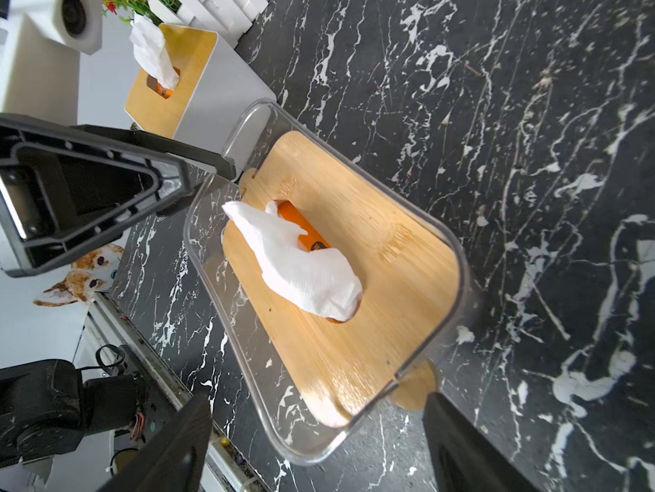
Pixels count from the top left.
Is the spot at <116, 172> or the spot at <525, 197> the nearer one? Answer in a sentence.
The spot at <116, 172> is nearer.
18 centimetres: is the spot at <405, 327> farther than that from the camera? Return a boolean.
False
Depth reading at the spot at <196, 451>? Answer in a sentence.
The camera is 8.2 centimetres from the spot at <196, 451>.
Next: the spot at <392, 341> or the spot at <348, 164>, which is closer to the camera? Answer in a sentence.
That would be the spot at <392, 341>.
need distance the spot at <258, 248> to the spot at <348, 164>
Tell me briefly.
Somewhere around 7.4 centimetres.
